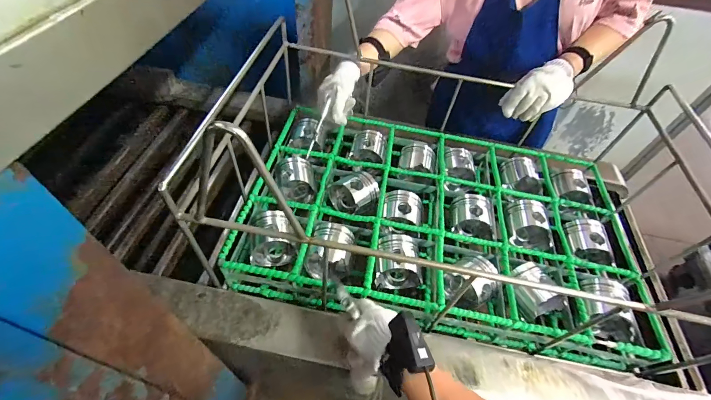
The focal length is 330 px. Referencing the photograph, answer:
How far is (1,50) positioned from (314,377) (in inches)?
46.73

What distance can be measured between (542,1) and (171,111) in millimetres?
979

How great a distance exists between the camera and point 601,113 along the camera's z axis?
54.16 inches

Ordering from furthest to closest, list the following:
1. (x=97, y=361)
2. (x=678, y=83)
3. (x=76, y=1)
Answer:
(x=678, y=83), (x=97, y=361), (x=76, y=1)

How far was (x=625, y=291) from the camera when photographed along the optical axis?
0.627m

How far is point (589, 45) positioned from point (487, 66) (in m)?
0.226

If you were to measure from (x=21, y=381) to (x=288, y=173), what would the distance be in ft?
1.777

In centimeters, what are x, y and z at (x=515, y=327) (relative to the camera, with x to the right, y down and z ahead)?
(27.4, 21.8, 55.9)

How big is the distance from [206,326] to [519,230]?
69.1 cm

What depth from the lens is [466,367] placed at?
563 mm

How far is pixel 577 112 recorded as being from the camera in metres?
1.384

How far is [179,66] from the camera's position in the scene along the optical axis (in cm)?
92.1

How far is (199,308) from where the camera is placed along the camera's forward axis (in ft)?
1.920

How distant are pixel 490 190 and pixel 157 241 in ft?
2.682

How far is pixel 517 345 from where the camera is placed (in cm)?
62.9

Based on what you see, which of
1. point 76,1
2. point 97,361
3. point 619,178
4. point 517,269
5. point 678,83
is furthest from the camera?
point 678,83

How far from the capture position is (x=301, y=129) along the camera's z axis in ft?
2.714

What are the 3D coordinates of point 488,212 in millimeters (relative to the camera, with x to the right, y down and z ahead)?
(293, 27, 724)

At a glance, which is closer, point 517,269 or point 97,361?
point 97,361

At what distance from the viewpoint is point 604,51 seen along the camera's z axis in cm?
75.3

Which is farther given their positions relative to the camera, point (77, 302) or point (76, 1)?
point (77, 302)

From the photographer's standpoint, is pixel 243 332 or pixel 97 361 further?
pixel 243 332

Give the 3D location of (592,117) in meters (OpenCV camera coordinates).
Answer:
(1.008, -0.350, 1.391)
